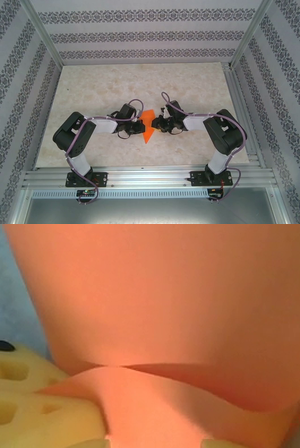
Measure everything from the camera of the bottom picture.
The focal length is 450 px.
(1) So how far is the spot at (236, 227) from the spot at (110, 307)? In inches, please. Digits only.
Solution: 1.7
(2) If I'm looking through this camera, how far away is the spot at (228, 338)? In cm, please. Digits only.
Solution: 8.8
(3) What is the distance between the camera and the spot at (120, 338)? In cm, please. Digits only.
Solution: 11.2
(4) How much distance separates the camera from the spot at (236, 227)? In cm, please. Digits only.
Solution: 7.8
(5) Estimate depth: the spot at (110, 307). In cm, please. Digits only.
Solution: 11.2
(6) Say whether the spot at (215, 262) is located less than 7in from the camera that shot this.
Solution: yes
